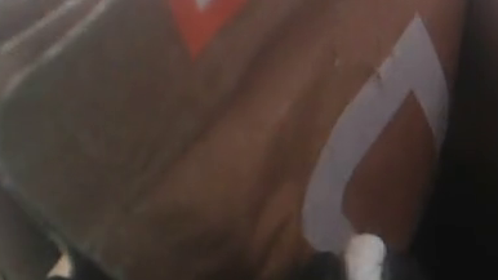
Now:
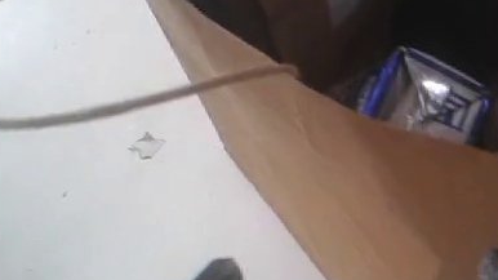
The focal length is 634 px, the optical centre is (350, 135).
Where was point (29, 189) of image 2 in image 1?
out of view
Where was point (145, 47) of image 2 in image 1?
hidden
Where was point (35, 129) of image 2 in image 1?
out of view
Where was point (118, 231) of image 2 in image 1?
out of view
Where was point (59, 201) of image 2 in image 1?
out of view
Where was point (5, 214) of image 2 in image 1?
out of view
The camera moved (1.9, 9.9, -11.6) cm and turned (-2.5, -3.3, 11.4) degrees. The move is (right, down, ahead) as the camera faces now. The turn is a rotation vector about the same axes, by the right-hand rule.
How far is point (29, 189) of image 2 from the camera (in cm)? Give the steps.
In image 1: out of view, so can't triangulate
Estimated depth ≈ 49.7 cm
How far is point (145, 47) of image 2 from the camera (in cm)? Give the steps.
In image 1: hidden, so can't triangulate
Estimated depth ≈ 56.4 cm
